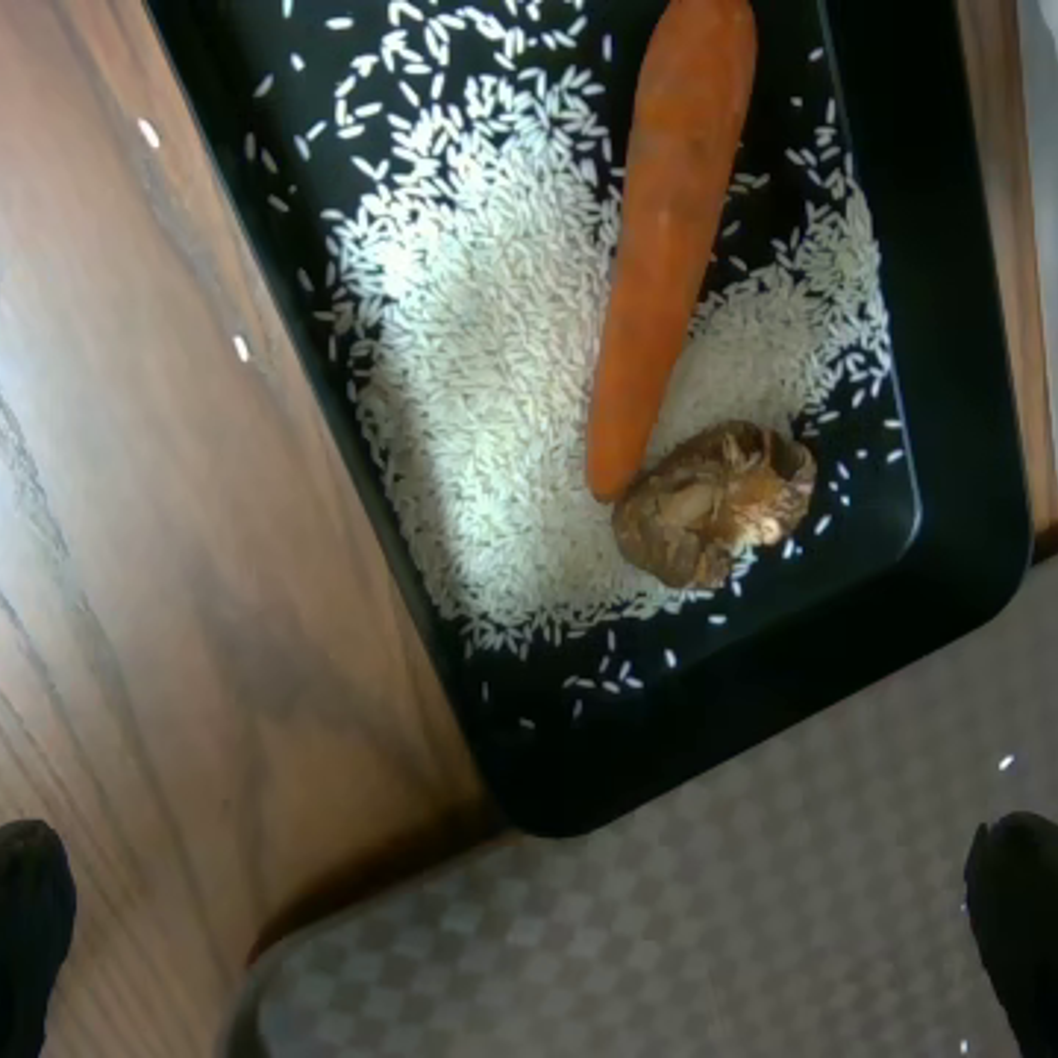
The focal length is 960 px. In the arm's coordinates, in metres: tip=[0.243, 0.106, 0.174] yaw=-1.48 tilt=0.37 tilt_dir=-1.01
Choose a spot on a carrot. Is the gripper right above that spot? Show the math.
Carrot: at (703, 48)
Spot straight below the gripper: (301, 469)
Offset right in the picture: about 0.099 m
Offset up in the picture: about 0.107 m
Picture right, in the arm's axes = (cos(yaw), sin(yaw)) = (cos(-1.48), sin(-1.48)) = (0.091, -0.996)
Picture up, in the arm's axes = (-sin(yaw), cos(yaw)) = (0.996, 0.091)
Move = offset right * picture right + offset up * picture up = 0.099 * (0.091, -0.996) + 0.107 * (0.996, 0.091) = (0.116, -0.089) m
Target = tip + move = (0.243, 0.106) + (0.116, -0.089) = (0.359, 0.017) m
Distance to move = sqrt(0.116^2 + (-0.089)^2) = 0.146 m
Lined up (within 0.02 m)? 0.146 >= 0.02, so no
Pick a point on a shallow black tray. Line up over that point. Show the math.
Shallow black tray: at (912, 571)
Spot straight below the gripper: (301, 469)
Offset right in the picture: about 0.204 m
Offset up in the picture: about -0.046 m
Picture right, in the arm's axes = (cos(yaw), sin(yaw)) = (cos(-1.48), sin(-1.48)) = (0.091, -0.996)
Picture up, in the arm's axes = (-sin(yaw), cos(yaw)) = (0.996, 0.091)
Move = offset right * picture right + offset up * picture up = 0.204 * (0.091, -0.996) + (-0.046) * (0.996, 0.091) = (-0.027, -0.207) m
Target = tip + move = (0.243, 0.106) + (-0.027, -0.207) = (0.216, -0.101) m
Distance to move = sqrt((-0.027)^2 + (-0.207)^2) = 0.209 m
Lined up before moving (within 0.02 m)? 0.209 >= 0.02, so no
